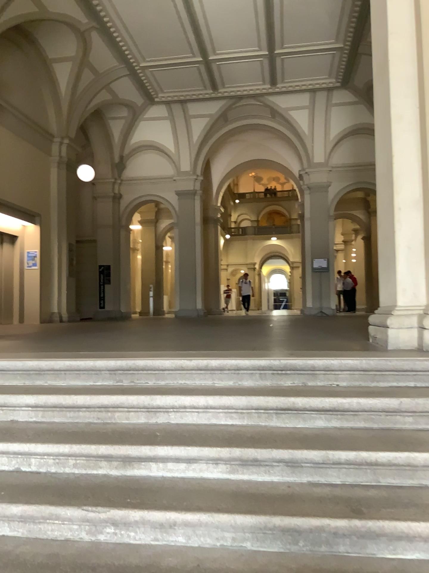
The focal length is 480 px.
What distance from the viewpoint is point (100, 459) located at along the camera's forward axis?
6.97 ft

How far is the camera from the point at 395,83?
128 inches

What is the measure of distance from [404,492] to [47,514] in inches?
54.6

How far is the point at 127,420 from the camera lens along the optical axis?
7.66 feet

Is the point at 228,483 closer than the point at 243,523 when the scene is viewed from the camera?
No

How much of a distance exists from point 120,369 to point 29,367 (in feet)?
1.71

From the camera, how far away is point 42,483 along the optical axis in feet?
6.51

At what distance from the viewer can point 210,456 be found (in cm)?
206

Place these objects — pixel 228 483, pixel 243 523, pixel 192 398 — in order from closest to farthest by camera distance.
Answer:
pixel 243 523, pixel 228 483, pixel 192 398

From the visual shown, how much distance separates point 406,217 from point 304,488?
2.01 m

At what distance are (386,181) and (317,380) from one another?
5.03 ft

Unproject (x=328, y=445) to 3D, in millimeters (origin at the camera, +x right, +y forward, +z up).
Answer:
(500, 2082, -717)

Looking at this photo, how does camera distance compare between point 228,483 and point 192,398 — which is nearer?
point 228,483

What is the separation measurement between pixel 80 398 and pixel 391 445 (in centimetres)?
154

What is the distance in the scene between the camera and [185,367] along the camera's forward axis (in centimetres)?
273

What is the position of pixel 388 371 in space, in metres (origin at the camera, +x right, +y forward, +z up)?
(0.90, 2.45, -0.47)

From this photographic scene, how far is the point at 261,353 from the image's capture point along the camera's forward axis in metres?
2.90

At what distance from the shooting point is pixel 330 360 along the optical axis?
8.50 ft

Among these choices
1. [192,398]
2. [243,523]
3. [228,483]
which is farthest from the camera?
[192,398]

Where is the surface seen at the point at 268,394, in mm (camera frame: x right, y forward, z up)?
(289, 2539, -602)

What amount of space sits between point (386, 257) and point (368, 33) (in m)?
1.94

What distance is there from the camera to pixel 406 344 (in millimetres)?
2996
